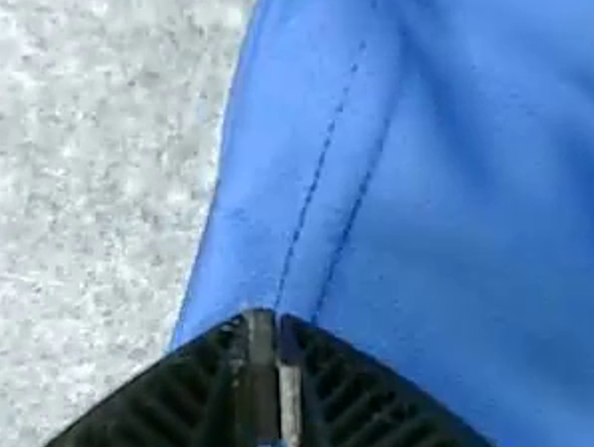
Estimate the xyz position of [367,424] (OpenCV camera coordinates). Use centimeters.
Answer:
(0.8, 2.3, 10.3)

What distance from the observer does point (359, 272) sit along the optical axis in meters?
0.130

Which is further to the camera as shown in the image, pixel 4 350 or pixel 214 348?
pixel 4 350

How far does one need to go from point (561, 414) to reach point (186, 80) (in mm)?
73

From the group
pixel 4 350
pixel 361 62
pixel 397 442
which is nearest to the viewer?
pixel 397 442

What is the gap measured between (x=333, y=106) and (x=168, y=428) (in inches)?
1.89

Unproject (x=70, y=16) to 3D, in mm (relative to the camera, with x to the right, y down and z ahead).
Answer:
(-32, -30, 130)

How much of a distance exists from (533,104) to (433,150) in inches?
0.59

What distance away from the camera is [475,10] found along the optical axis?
0.121 meters

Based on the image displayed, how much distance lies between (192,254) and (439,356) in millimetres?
40

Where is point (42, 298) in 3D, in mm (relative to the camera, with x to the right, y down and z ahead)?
(-40, 12, 144)

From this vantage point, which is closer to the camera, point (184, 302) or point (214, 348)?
point (214, 348)

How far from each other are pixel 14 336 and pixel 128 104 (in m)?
0.043

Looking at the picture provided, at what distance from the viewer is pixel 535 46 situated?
0.397 ft

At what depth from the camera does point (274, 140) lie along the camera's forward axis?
126 millimetres

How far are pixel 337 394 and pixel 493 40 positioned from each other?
52 millimetres

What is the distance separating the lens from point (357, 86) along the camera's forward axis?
4.83 inches

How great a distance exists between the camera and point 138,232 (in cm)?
13.9

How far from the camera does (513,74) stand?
12.2cm

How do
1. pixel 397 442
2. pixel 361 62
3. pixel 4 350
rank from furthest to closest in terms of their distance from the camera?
pixel 4 350 → pixel 361 62 → pixel 397 442

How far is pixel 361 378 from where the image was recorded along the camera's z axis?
111mm

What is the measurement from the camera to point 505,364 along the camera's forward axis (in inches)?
5.16

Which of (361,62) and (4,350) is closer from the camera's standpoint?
(361,62)
